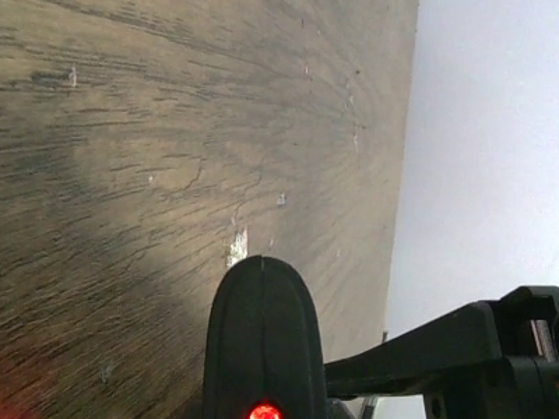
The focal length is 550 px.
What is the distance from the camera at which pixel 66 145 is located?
8.0 centimetres

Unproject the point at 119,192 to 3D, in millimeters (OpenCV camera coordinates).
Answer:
(-28, -3, 95)

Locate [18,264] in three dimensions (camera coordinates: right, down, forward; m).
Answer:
(-0.035, 0.007, 0.073)

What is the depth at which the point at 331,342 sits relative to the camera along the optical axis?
344 mm

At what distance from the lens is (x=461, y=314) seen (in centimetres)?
17.8

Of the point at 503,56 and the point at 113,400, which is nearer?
the point at 113,400

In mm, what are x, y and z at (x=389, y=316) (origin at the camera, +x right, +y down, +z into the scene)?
(164, 161, 819)

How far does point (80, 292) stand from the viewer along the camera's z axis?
0.086 meters

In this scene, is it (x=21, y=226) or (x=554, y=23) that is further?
(x=554, y=23)

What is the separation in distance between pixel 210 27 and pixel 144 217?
48 mm

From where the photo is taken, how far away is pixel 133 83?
0.096m

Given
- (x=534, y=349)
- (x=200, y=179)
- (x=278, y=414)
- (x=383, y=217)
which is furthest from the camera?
(x=383, y=217)

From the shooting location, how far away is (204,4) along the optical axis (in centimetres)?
12.1

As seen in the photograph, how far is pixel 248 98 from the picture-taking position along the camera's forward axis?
152 mm

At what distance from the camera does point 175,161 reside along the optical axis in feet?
0.374

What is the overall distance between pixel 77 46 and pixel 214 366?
0.051 meters

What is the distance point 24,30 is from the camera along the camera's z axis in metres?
0.070

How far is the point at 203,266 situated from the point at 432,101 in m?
0.687

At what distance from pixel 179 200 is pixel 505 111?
0.713 metres

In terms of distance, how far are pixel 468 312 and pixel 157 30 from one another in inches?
5.16

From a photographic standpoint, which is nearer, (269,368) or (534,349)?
(269,368)

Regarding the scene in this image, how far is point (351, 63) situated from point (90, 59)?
9.32 inches

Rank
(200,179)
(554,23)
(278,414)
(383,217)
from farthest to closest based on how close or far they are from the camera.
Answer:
1. (554,23)
2. (383,217)
3. (200,179)
4. (278,414)
